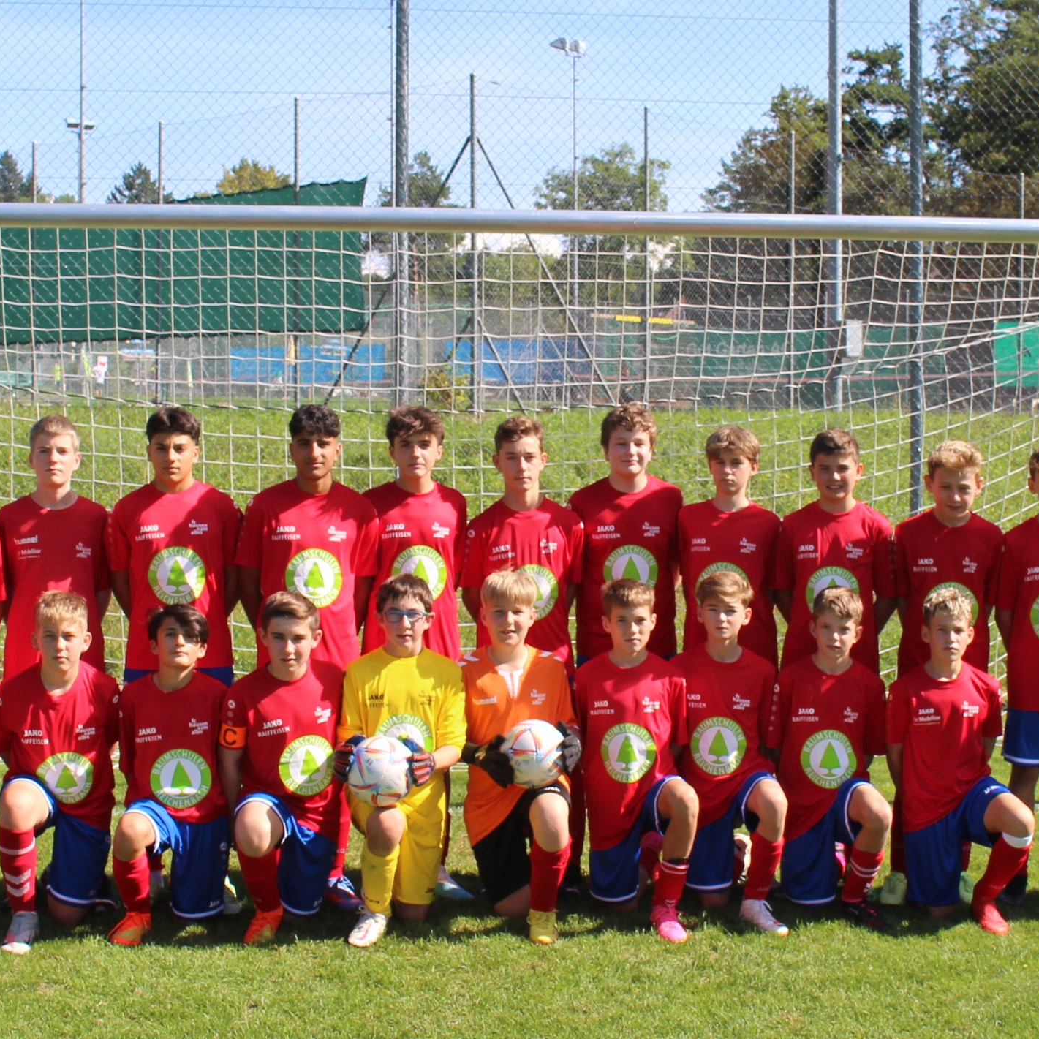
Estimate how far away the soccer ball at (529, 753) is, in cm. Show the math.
Endpoints: (533, 719), (533, 787)
True size ≈ 19.3 cm
Apparent size = 787 − 719 = 68 px
Focal length ≈ 1360 px
Distance from the camera = focal length × true size / apparent size = 1360 × 19.3 / 68 = 386.0 cm
